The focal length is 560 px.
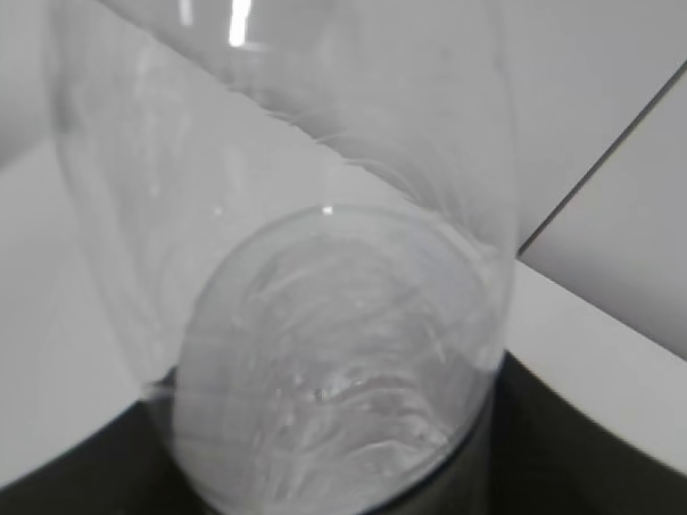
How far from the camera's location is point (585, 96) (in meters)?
0.29

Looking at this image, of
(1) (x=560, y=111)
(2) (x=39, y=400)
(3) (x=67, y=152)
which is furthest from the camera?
(3) (x=67, y=152)

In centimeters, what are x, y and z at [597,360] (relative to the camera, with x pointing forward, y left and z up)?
(34.6, -15.6, -6.3)

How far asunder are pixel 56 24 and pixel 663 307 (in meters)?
0.46

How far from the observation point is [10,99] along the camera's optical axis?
0.35 metres

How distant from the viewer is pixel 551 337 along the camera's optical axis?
13.66 inches

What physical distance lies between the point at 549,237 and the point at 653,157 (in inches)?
3.49

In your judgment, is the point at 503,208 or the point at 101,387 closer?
the point at 101,387

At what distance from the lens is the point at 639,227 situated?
0.34m

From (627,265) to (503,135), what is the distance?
121mm

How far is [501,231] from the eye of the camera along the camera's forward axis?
0.37 meters

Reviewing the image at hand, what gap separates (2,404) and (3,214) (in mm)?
109

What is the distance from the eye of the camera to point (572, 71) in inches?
11.35

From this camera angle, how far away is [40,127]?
0.35 m

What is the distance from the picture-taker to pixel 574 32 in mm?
274

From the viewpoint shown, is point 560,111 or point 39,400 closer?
point 39,400

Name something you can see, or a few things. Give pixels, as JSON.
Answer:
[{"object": "bottle", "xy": [239, 17]}]

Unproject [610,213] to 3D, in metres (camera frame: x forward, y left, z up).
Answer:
(0.339, -0.162, 0.027)
